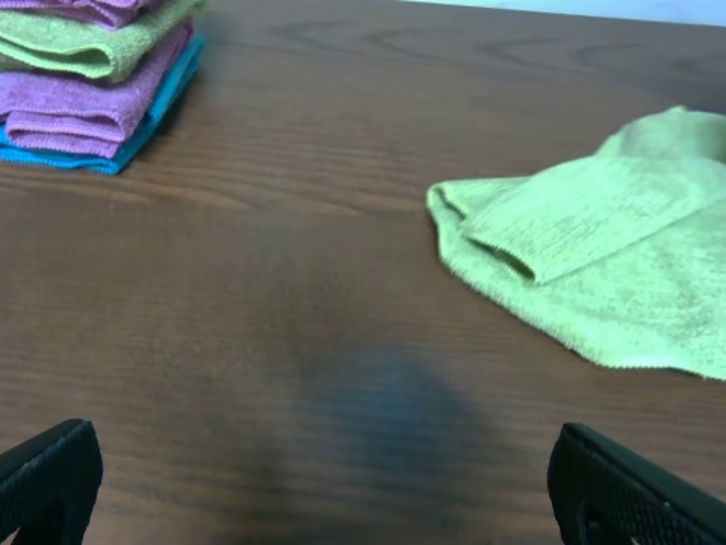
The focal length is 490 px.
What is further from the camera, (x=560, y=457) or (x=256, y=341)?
(x=256, y=341)

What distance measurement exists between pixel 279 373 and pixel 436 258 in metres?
0.120

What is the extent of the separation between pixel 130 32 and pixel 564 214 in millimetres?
291

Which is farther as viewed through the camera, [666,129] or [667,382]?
[666,129]

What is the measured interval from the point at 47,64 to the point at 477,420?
0.318 metres

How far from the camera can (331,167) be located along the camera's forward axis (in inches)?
13.55

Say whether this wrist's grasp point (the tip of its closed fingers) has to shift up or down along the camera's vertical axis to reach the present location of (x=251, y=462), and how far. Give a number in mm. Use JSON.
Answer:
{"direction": "down", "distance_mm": 48}

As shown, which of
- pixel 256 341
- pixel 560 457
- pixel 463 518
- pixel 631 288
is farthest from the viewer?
pixel 631 288

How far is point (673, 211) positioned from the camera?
13.07 inches

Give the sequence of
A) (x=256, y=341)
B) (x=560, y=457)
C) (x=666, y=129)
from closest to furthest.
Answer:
(x=560, y=457)
(x=256, y=341)
(x=666, y=129)

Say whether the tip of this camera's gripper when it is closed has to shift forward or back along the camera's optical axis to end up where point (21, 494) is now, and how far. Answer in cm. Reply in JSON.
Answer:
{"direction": "back", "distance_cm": 2.7}

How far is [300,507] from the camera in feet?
0.654

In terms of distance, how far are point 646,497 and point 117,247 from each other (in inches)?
10.89

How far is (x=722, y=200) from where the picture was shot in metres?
0.357

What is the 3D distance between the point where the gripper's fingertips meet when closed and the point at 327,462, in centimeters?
12.8

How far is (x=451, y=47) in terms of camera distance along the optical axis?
19.06 inches

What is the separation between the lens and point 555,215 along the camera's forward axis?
0.312m

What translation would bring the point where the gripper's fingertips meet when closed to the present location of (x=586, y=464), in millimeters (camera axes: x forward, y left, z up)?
(-8, -47, 1)

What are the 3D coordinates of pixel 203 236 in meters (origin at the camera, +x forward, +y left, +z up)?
(0.288, 0.096, 0.021)

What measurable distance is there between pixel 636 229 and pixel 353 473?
0.233 meters

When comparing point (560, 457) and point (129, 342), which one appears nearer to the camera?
point (560, 457)

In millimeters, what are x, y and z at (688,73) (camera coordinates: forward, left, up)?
(501, -315, 193)

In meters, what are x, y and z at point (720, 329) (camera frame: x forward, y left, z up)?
(0.290, -0.199, -0.032)

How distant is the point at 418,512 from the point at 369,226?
16.7 centimetres

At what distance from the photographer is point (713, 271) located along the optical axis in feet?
1.050

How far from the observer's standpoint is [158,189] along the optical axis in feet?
1.013

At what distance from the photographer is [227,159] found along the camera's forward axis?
0.336m
